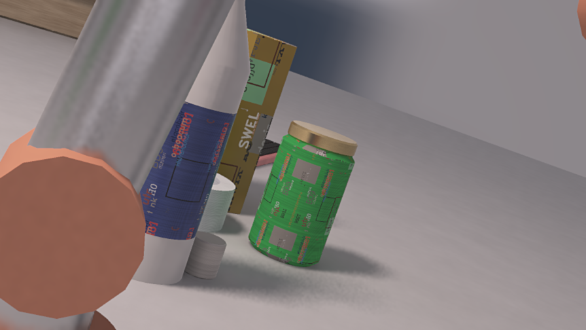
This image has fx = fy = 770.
Input: What depth does the camera see the jar at (303, 194) at? Use inches. Tell me briefly.
Output: About 31.1 inches.
Input: Hey, which is nearer the camera, point (12, 63) or the cylinder at (205, 256)? Tell me briefly.
Output: The cylinder at (205, 256), by the look of it.
Input: Quick one: depth of point (185, 110)? Use inches. Tell me briefly.
Output: Its depth is about 23.6 inches.
Input: What is the Euclidean distance between the cylinder at (205, 256) and the jar at (303, 194)? Use inches. Tell me briefly.
Output: I'd say 6.1 inches.
Input: Range to point (131, 270)? Use inches. Tell me briefly.
Output: Around 14.8 inches.
Input: Between point (110, 75) and point (312, 183), what's closest to the camera? Tell me briefly.
Output: Pretty sure it's point (110, 75).
